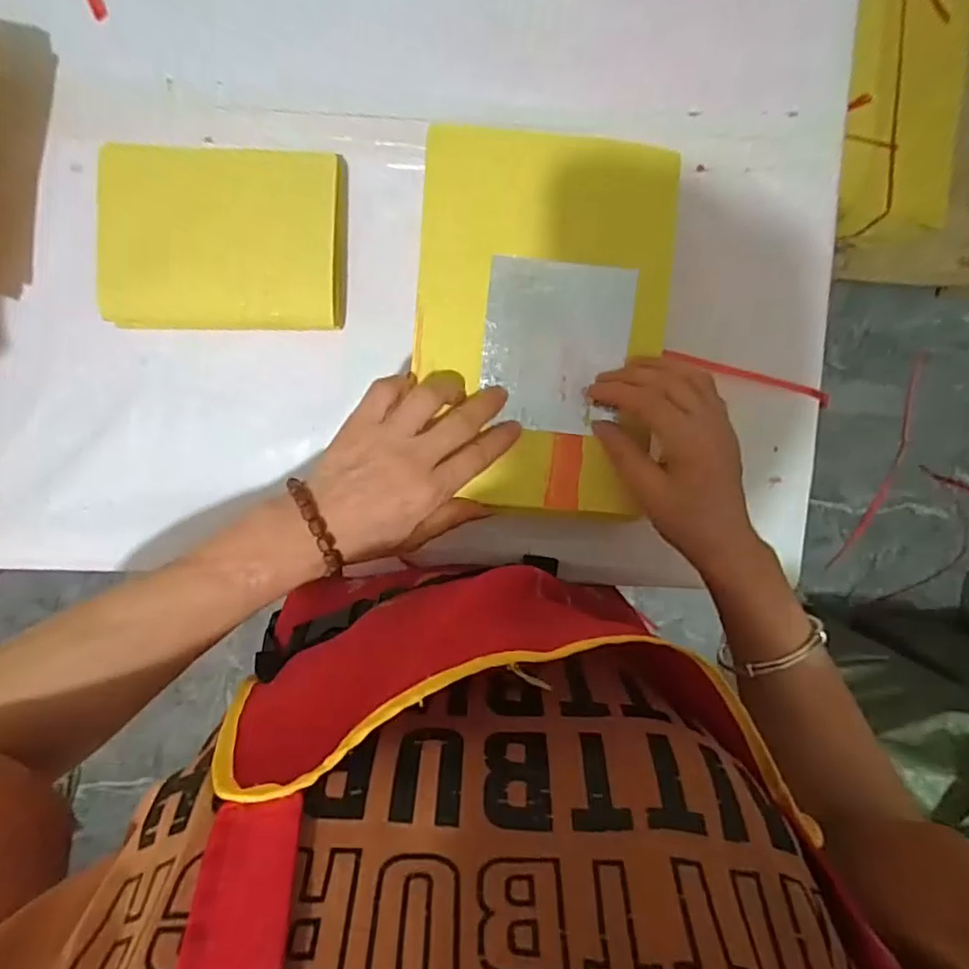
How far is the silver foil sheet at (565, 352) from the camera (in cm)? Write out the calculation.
Edges: (565, 262), (546, 432)
True size ≈ 10.7 cm
Size in the image = √((565 - 546)² + (432 - 262)²) = 171 px
Focal length ≈ 600 px
Depth = focal length × true size / size in the image = 600 × 10.7 / 171 = 37.5 cm
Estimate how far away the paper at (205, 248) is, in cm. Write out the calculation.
Edges: (96, 236), (345, 236)
True size ≈ 16.6 cm
Size in the image = 345 - 96 = 249 px
Depth = focal length × true size / size in the image = 600 × 16.6 / 249 = 40.0 cm
